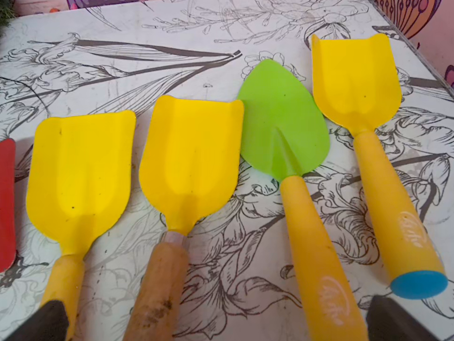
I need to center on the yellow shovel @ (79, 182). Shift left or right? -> Left
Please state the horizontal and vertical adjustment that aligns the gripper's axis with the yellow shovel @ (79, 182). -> 95 mm to the left; 34 mm down
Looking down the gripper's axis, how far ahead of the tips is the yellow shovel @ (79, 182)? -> 117 mm
